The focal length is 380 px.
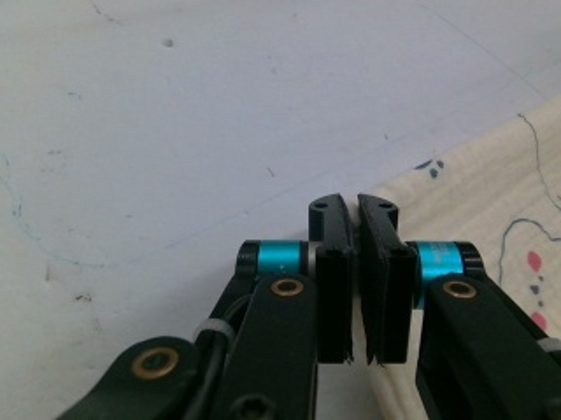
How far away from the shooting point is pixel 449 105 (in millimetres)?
213

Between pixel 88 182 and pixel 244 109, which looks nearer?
pixel 88 182

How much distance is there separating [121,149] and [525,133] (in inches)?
7.16

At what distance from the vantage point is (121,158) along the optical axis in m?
0.163

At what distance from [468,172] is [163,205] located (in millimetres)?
124

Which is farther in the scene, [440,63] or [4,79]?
[440,63]

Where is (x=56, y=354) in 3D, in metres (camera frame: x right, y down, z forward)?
(-0.067, 0.043, 0.119)

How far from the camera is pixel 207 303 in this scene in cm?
13.3

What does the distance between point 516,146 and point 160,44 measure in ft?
0.616

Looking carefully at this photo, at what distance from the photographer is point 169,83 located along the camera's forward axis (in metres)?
0.193

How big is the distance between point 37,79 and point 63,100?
1.9cm

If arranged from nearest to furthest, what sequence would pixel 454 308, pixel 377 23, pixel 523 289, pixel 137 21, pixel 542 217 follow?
pixel 454 308 < pixel 523 289 < pixel 542 217 < pixel 137 21 < pixel 377 23

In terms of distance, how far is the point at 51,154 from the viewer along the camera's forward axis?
0.525ft

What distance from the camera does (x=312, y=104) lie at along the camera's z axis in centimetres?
19.8

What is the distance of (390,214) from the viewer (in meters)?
0.093

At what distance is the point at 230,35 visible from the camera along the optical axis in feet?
0.730

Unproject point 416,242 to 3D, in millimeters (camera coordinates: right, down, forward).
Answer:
(30, 7, 81)
